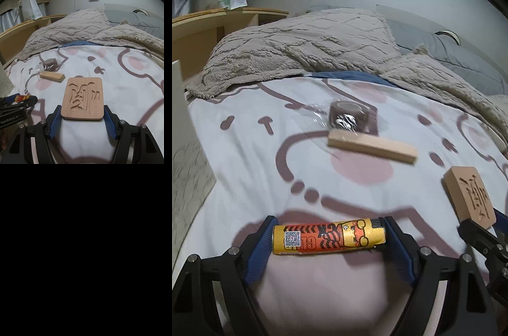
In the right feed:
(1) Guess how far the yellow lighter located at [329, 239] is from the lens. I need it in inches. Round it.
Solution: 4 in
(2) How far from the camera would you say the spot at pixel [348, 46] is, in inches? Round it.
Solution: 14 in
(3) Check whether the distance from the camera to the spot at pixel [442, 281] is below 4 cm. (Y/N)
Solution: N
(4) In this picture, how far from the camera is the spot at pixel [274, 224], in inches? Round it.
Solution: 4 in
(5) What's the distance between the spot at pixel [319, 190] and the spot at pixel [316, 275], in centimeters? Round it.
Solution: 7 cm
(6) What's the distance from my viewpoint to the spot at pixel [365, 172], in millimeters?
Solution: 146 mm
